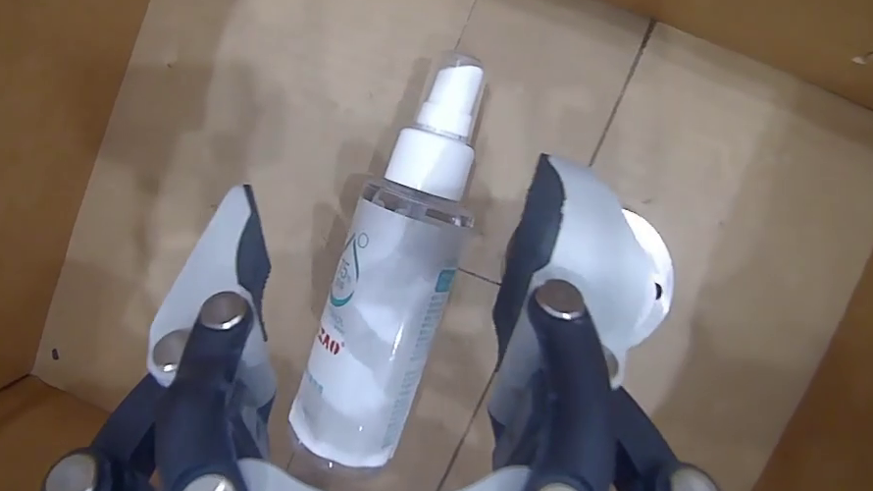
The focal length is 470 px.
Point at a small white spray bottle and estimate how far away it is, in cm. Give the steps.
Pixel: (410, 227)
Edges: (334, 463), (466, 56)
Apparent size = sqrt((466 - 334)^2 + (463 - 56)^2) = 428 px
Actual size ≈ 13.4 cm
Depth = focal length * actual size / apparent size = 470 * 13.4 / 428 = 14.7 cm
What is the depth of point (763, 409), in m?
0.170
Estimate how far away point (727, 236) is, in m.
0.167
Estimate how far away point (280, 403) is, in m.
0.186
